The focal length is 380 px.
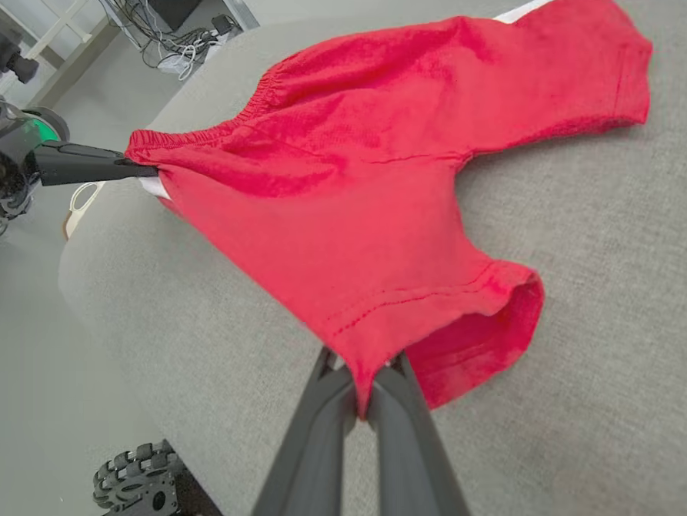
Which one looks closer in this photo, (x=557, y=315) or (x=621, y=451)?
(x=621, y=451)

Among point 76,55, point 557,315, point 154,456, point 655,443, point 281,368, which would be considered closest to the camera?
point 655,443

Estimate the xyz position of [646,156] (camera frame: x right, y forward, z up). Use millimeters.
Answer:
(185, 225, 62)

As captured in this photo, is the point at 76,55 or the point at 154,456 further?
the point at 76,55

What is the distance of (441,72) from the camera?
257mm

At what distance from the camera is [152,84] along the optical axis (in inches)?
62.89

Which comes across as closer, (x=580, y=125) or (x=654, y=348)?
(x=654, y=348)

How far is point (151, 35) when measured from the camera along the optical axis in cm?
164.6

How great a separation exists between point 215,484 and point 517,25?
0.364m

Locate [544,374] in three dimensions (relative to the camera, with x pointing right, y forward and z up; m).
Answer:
(0.102, 0.184, -0.059)

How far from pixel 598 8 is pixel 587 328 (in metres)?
0.191

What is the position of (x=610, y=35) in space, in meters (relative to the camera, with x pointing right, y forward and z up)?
(0.156, 0.219, 0.130)

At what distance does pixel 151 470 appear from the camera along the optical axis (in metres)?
0.494

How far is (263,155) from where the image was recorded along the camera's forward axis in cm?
27.9

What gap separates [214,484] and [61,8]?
2564 millimetres

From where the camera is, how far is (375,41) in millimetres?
269

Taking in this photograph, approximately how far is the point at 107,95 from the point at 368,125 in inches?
77.50

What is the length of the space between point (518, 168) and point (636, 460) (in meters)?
0.188

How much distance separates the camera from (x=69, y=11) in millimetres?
1887

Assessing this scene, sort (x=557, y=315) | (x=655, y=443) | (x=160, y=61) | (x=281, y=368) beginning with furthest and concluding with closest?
(x=160, y=61) > (x=281, y=368) > (x=557, y=315) > (x=655, y=443)

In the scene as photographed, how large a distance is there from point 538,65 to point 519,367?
0.180 m

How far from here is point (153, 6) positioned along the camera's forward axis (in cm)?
156.5

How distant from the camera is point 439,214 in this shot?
0.666 ft
